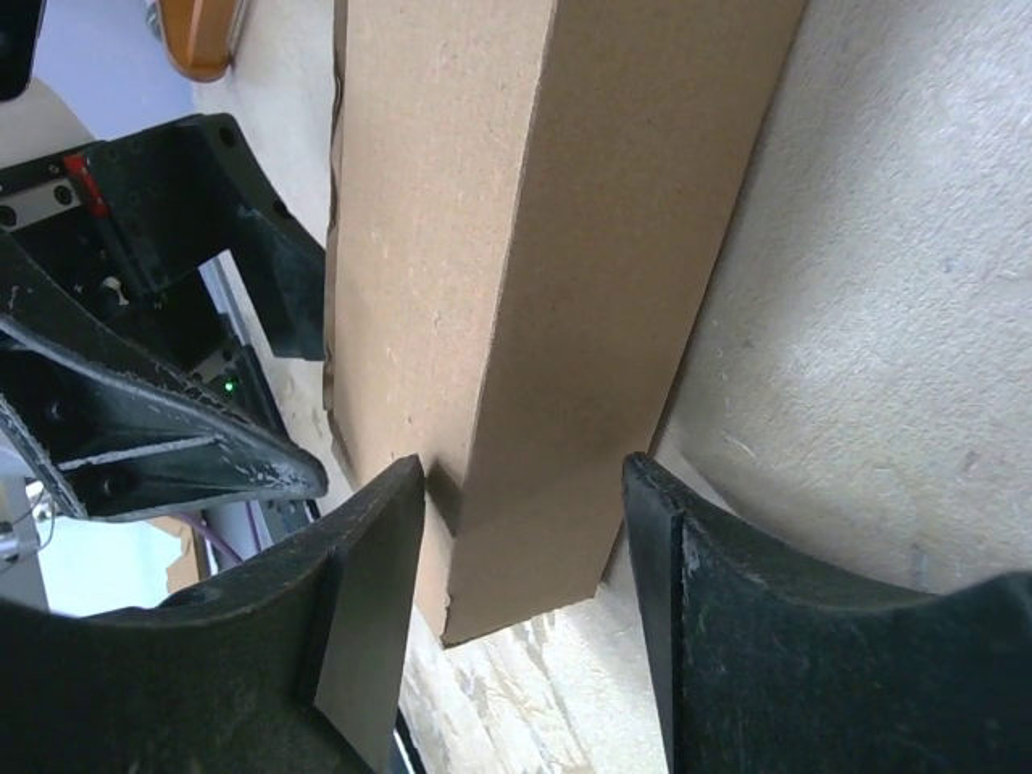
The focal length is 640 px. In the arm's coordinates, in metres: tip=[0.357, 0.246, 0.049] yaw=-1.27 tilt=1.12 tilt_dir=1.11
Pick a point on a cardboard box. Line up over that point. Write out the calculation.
Cardboard box: pixel (542, 157)
Spot straight below the gripper: (521, 462)
Offset right in the image: about 0.030 m
Offset up in the image: about 0.063 m
Image right, in the arm's axes = (cos(yaw), sin(yaw)) = (cos(-1.27), sin(-1.27)) = (0.296, -0.955)
Image up, in the arm's axes = (-sin(yaw), cos(yaw)) = (0.955, 0.296)
Move = offset right * image right + offset up * image up = 0.030 * (0.296, -0.955) + 0.063 * (0.955, 0.296) = (0.069, -0.010) m
New position = tip + move = (0.357, 0.246) + (0.069, -0.010) = (0.426, 0.236) m
Length of the move = sqrt(0.069^2 + (-0.010)^2) = 0.070 m
Lined up before the move (within 0.02 m)? 0.070 >= 0.02, so no
